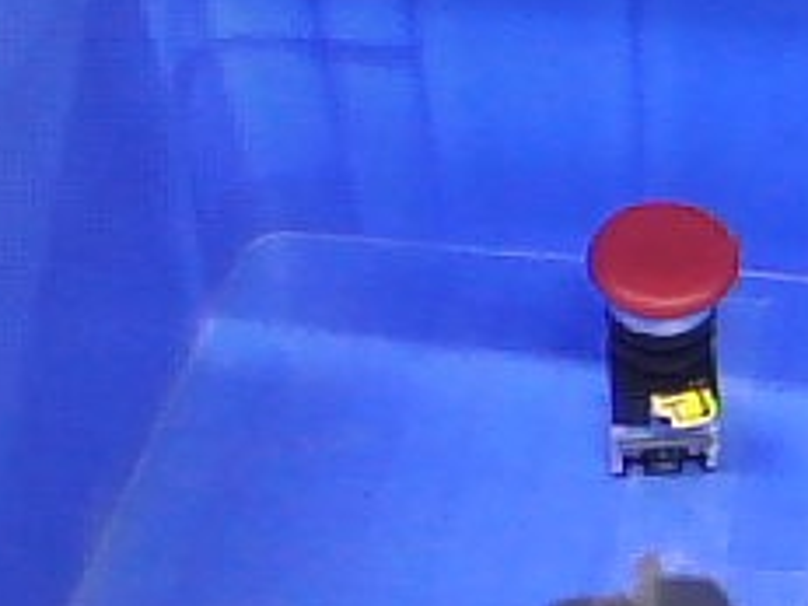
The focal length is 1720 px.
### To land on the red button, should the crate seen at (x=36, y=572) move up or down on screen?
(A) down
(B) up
B

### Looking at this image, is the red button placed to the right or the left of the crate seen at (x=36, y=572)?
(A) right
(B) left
A

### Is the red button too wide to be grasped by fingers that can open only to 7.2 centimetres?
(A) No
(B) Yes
A

